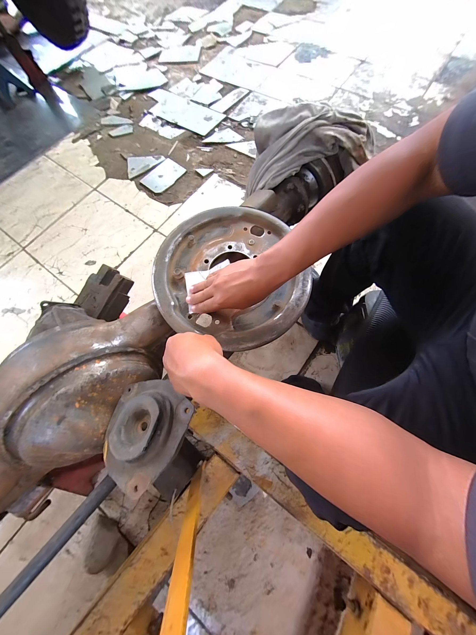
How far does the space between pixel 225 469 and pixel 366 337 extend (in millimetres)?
463

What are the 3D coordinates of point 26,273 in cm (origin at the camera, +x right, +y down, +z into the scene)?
(-84.9, -17.7, 82.0)

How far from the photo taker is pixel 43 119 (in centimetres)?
107.9

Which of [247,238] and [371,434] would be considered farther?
[247,238]

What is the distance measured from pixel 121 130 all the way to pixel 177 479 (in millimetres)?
1538

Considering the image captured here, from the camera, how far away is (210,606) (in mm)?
505

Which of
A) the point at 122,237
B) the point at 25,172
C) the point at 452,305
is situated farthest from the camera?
the point at 25,172

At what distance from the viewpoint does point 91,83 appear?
116.8cm

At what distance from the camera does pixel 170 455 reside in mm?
263

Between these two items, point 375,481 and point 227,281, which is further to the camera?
point 227,281

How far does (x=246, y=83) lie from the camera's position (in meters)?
1.168

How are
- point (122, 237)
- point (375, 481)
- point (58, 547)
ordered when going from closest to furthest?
1. point (375, 481)
2. point (58, 547)
3. point (122, 237)

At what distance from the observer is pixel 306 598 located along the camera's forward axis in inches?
19.48

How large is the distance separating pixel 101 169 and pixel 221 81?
2.756ft

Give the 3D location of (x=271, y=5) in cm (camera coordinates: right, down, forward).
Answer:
(21.7, -204.6, 134.1)

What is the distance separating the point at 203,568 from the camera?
533 millimetres

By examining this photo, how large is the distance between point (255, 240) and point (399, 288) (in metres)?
0.325

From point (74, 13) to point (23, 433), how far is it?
185.6 centimetres

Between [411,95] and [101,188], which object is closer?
[101,188]

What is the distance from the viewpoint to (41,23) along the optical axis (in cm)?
109.2

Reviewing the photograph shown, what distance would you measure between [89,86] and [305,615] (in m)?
2.350

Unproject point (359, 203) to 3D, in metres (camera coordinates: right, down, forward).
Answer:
(0.143, -0.134, 0.242)

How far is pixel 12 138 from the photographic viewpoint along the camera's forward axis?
103.3 centimetres
